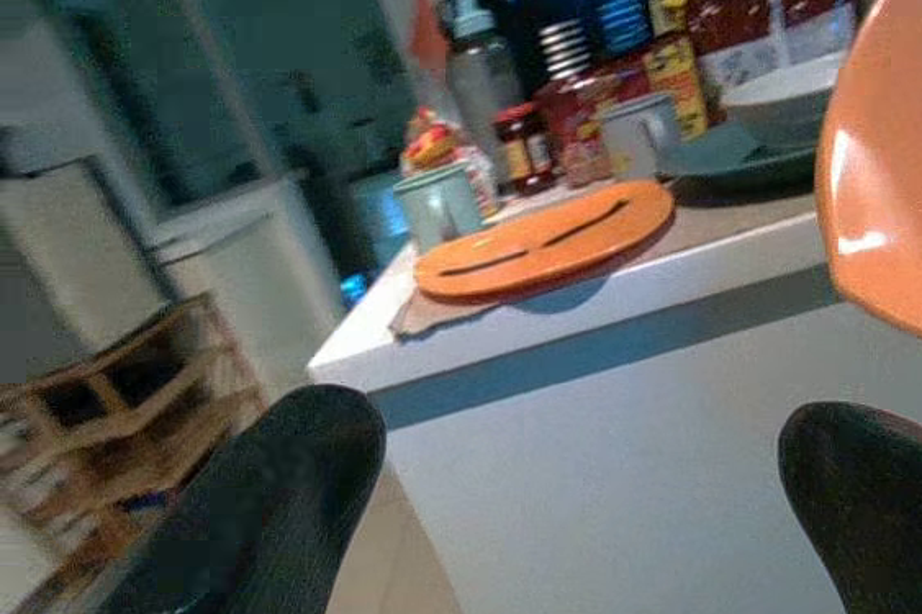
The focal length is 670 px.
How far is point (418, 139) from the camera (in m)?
0.773
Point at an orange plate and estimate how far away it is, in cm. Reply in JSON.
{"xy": [544, 246], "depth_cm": 51.5}
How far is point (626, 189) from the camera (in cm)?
59.9
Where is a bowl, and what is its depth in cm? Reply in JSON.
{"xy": [795, 103], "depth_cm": 45.2}
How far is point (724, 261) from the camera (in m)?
0.429
